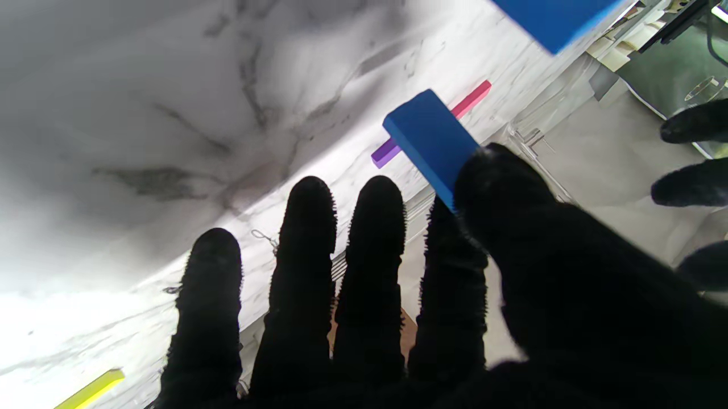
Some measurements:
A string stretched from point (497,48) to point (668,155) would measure one hundred four centimetres.
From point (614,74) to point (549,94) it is twenty-three centimetres.
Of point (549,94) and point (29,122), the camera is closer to point (29,122).
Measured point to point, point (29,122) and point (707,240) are one hundred twenty-five centimetres apart.
